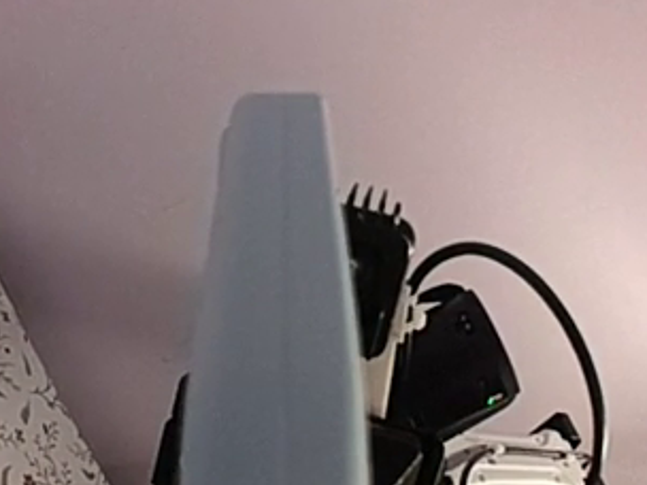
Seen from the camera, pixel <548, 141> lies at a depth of 0.755 m.
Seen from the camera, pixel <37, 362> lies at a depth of 0.694 m.
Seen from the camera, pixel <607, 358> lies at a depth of 0.797 m.
